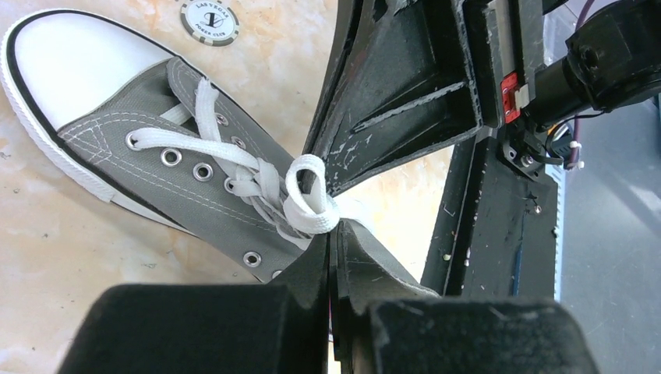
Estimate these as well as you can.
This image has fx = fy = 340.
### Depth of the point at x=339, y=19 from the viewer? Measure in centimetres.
It's roughly 14.1 centimetres from the lens.

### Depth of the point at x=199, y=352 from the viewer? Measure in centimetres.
It's roughly 3.0 centimetres from the lens.

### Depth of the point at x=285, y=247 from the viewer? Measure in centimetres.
It's roughly 17.7 centimetres from the lens.

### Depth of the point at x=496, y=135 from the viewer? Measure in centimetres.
It's roughly 36.9 centimetres from the lens.

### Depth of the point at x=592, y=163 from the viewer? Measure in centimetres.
It's roughly 45.7 centimetres from the lens.

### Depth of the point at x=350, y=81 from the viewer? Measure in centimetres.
It's roughly 12.5 centimetres from the lens.

